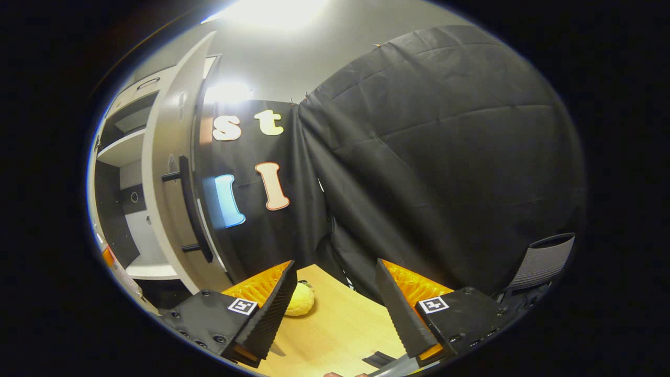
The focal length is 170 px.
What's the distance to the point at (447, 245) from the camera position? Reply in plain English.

The distance between the lens and the point at (447, 245) is 21.3 inches.

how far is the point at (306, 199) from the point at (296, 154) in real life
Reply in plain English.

The estimated distance from the point at (306, 199) to the point at (296, 154) is 14.3 inches.

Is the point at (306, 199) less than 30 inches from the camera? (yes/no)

No.

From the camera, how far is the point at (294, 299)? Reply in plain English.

In this image, the depth of the point at (294, 299) is roughly 18.0 inches.

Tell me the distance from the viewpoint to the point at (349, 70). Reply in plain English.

The point at (349, 70) appears at a camera distance of 29.0 inches.

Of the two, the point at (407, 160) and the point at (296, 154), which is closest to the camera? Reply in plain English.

Looking at the point at (407, 160) and the point at (296, 154), what sits nearer the lens is the point at (407, 160).

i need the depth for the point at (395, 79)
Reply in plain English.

The image puts the point at (395, 79) at a depth of 22.1 inches.

